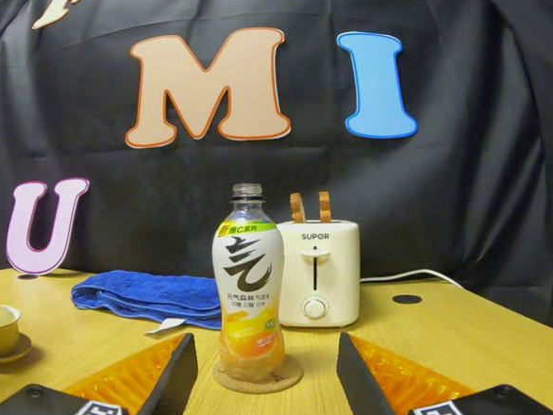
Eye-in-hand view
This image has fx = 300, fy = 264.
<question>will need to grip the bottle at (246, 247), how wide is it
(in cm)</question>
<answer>Approximately 5.3 centimetres.</answer>
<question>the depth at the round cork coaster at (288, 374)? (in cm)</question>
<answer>Approximately 26.7 centimetres.</answer>
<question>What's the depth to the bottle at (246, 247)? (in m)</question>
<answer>Approximately 0.231 metres.</answer>
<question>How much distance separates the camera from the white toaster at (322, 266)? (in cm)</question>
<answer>Approximately 39.1 centimetres.</answer>
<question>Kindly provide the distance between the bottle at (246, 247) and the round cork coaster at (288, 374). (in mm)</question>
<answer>Approximately 165 millimetres.</answer>
